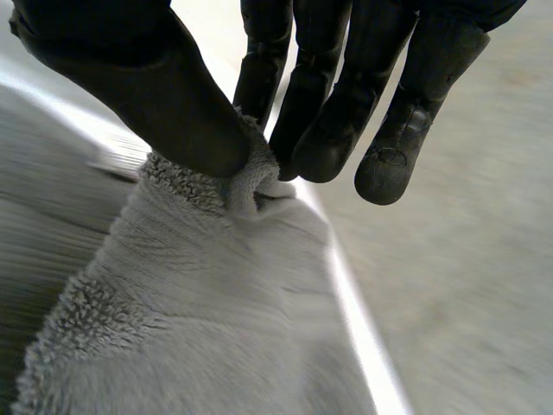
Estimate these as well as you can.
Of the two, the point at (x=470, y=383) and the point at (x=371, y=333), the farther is the point at (x=371, y=333).
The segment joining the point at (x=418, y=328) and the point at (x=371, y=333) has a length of 7.8 centimetres.
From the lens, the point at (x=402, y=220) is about 60.6 centimetres away.
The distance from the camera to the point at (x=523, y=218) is 50.8 centimetres.
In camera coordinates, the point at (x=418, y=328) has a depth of 54.9 centimetres.
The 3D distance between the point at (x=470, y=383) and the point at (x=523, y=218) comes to 25.8 centimetres.
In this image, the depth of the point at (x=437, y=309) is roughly 54.1 centimetres.
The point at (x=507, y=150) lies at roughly 54.1 centimetres from the camera.
